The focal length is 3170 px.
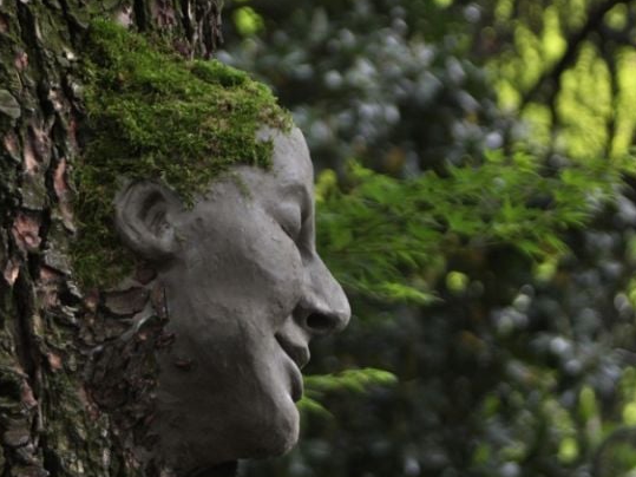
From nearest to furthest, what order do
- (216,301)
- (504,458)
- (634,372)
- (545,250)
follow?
1. (216,301)
2. (545,250)
3. (504,458)
4. (634,372)

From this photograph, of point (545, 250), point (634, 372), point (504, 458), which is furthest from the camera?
point (634, 372)

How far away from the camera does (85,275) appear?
417 cm

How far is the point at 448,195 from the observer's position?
24.0ft

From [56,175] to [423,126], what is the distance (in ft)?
26.4

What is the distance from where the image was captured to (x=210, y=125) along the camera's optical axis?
14.2 ft

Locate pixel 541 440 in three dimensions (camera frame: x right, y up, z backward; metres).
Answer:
(0.85, -0.78, -12.17)

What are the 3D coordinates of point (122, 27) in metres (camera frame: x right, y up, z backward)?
(-0.28, 0.30, -4.49)

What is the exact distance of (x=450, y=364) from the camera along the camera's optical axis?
12149 millimetres

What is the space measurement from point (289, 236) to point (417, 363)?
7.67 metres

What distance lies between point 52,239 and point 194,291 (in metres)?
0.20

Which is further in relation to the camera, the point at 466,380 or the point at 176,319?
the point at 466,380

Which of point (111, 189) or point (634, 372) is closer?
point (111, 189)

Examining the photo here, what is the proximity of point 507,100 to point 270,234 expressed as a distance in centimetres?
1339

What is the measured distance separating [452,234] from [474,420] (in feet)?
12.3

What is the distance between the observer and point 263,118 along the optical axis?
14.3 ft

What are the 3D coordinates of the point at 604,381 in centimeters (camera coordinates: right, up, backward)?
(113, -56, -1249)

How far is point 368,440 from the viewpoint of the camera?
11.5 meters

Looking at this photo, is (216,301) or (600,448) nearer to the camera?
(216,301)

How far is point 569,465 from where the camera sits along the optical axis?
12374mm

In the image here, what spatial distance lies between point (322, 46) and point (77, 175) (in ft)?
24.6

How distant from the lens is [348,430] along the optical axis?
11.6 meters

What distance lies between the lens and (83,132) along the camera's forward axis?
431 cm
